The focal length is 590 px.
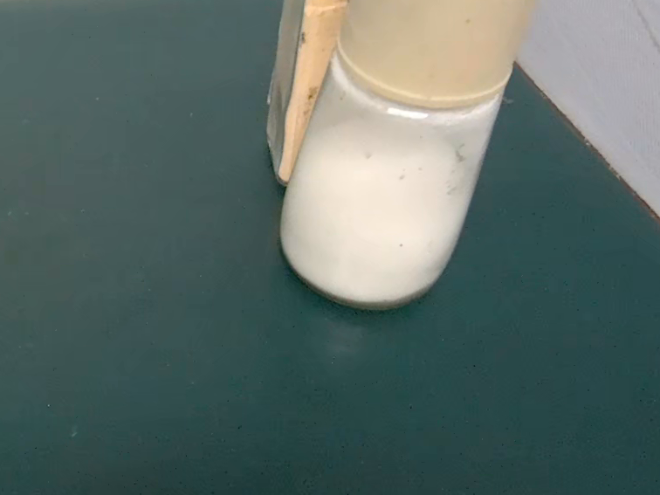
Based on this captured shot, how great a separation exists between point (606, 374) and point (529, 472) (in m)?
0.052

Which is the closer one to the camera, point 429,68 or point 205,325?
point 429,68

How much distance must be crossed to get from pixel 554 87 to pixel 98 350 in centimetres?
34.6

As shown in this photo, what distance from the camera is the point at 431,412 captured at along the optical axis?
8.09 inches

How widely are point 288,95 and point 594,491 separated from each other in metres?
0.165

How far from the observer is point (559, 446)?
0.207 metres

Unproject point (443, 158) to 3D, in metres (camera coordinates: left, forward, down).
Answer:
(-0.031, 0.190, -0.024)

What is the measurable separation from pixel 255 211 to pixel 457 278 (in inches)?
3.29

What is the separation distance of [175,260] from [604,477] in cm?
15.7

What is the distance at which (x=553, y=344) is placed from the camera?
9.30 inches

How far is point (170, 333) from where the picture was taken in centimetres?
20.3

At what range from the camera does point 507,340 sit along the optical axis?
9.16 inches

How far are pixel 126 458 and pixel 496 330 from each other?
0.460ft

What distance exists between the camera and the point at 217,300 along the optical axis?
217 millimetres

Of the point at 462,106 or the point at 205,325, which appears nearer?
the point at 462,106

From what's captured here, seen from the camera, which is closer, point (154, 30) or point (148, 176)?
point (148, 176)

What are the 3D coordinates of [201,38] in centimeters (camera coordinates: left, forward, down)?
(7.6, 34.1, -11.2)

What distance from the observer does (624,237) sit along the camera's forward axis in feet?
0.932

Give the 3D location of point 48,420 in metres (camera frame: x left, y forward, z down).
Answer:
(0.089, 0.170, 0.052)

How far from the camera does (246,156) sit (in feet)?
0.910

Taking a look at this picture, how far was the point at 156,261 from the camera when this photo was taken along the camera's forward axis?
0.735 feet

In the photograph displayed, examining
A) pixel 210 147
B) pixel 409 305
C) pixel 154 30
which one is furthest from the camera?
pixel 154 30

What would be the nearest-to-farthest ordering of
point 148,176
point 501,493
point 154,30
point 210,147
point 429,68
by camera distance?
point 429,68, point 501,493, point 148,176, point 210,147, point 154,30
